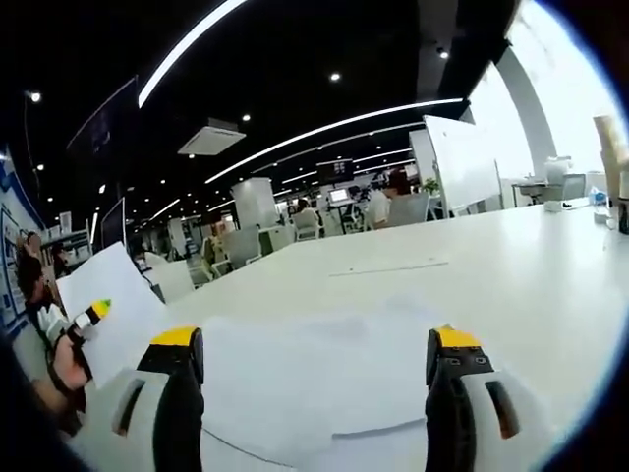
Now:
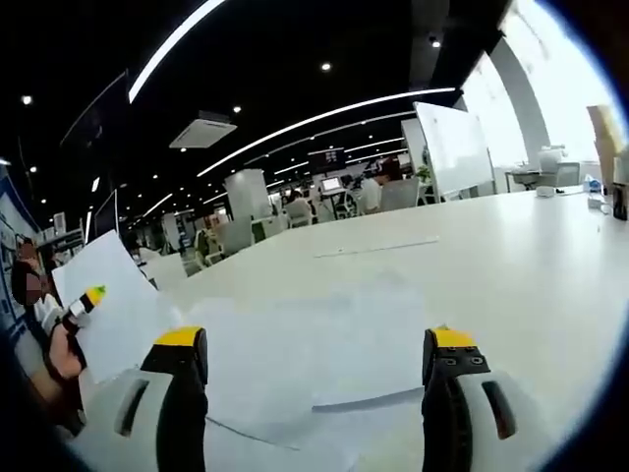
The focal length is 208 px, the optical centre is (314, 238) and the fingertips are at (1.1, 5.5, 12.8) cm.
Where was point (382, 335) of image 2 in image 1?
[394, 363]
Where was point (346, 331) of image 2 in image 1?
[358, 357]
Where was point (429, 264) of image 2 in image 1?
[440, 286]
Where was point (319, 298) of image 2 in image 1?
[331, 321]
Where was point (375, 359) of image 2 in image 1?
[388, 387]
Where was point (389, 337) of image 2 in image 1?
[401, 365]
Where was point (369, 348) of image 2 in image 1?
[381, 376]
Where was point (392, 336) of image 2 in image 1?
[404, 364]
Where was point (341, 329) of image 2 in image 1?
[353, 355]
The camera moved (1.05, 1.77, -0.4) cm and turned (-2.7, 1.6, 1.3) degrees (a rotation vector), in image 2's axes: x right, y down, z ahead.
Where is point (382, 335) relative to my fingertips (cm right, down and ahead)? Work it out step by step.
Match in image 1: (394, 363)
Lens distortion: too large to triangulate
Depth by eye ≈ 18.0 cm
Right of the camera ≈ 6.7 cm
Down from the camera ≈ 9.5 cm
Offset = (right, down, depth) - fingertips = (6.7, 9.5, 18.0) - (1.1, 5.5, 12.8) = (5.6, 4.0, 5.2) cm
Between the fingers? no
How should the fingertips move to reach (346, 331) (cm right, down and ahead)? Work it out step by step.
Match in image 1: (358, 357)
Lens distortion: too large to triangulate
Depth by eye ≈ 20.4 cm
Right of the camera ≈ 3.4 cm
Down from the camera ≈ 9.9 cm
Offset = (right, down, depth) - fingertips = (3.4, 9.9, 20.4) - (1.1, 5.5, 12.8) = (2.3, 4.4, 7.6) cm
Between the fingers? no
